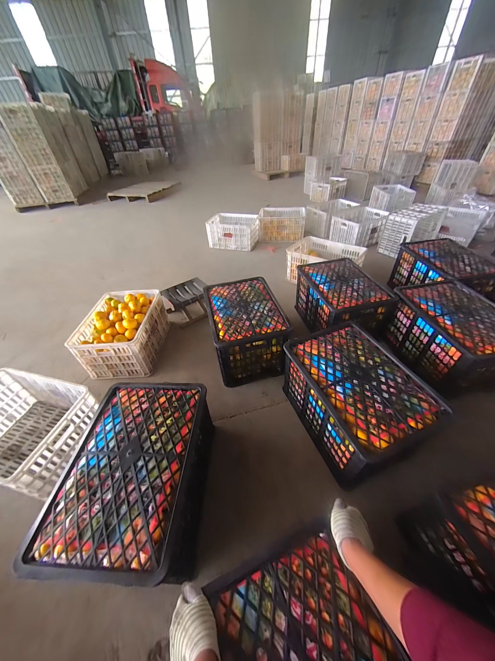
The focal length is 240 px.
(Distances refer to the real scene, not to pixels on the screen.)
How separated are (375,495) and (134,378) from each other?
1.181m

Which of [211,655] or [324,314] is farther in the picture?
[324,314]

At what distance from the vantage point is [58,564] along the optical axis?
0.528m

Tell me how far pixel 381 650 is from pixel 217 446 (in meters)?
0.682

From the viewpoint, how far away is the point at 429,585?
67.0 centimetres

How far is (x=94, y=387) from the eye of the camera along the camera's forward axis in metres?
1.290

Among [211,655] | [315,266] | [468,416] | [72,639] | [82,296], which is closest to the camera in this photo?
[211,655]

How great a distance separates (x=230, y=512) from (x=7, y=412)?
1.100 m

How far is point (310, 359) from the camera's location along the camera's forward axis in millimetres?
914

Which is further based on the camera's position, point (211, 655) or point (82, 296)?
point (82, 296)

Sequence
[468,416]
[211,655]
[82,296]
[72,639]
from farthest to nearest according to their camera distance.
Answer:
[82,296]
[468,416]
[72,639]
[211,655]

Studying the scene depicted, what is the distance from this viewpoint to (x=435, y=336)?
1.053 metres

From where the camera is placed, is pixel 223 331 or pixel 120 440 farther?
pixel 223 331

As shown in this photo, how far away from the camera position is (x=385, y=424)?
70.8 cm

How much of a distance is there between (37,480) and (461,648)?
1103 mm

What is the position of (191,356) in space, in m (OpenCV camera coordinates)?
(-0.326, 0.151, 1.378)

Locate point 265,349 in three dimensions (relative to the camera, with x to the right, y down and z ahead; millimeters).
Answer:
(84, 89, 1109)

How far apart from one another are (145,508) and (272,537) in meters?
0.491

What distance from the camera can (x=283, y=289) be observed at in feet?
5.926

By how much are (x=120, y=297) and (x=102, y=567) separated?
1.316 meters

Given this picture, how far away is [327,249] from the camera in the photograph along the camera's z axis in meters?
1.943

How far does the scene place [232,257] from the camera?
2367 mm

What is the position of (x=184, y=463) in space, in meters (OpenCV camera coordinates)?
(-0.179, 0.378, 0.673)
